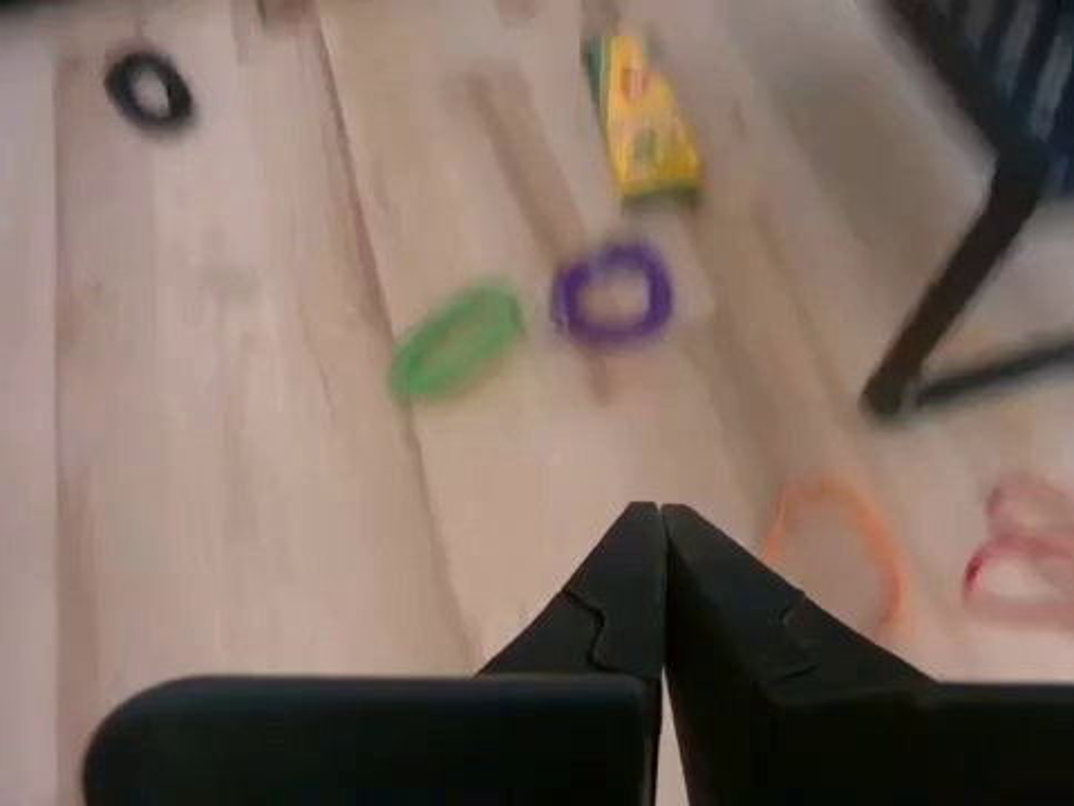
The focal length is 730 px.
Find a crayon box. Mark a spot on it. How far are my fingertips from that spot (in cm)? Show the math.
Where the fingertips would meet: at (670, 530), depth ~ 10.9 cm
Crayon box: at (645, 117), depth ~ 33.4 cm
Forward = object depth - fingertip depth = 33.4 - 10.9 = 22.5 cm
Right of the fingertips ~ 1.0 cm
Down from the fingertips ~ -15.2 cm
Straight-line distance = sqrt(forward**2 + right**2 + down**2) = sqrt(22.5**2 + 1.0**2 + (-15.2)**2) = 27.2 cm
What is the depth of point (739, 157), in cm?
34.4
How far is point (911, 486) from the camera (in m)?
0.273
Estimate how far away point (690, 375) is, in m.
0.295
